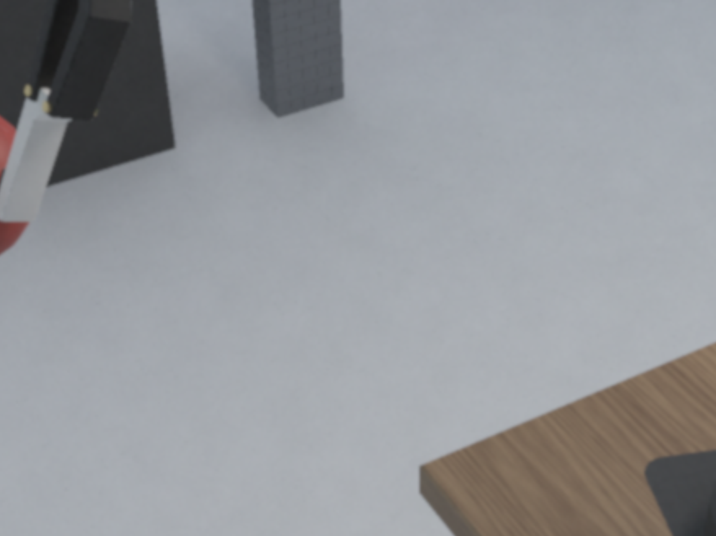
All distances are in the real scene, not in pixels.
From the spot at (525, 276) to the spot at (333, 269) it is 0.33 m.
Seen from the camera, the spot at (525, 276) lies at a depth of 2.30 m.
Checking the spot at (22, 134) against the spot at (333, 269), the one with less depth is the spot at (22, 134).
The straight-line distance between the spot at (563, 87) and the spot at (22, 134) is 2.33 m.
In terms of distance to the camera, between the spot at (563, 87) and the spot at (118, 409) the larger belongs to the spot at (563, 87).
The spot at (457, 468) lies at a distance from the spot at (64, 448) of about 1.22 m.
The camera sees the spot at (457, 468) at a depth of 0.88 m.
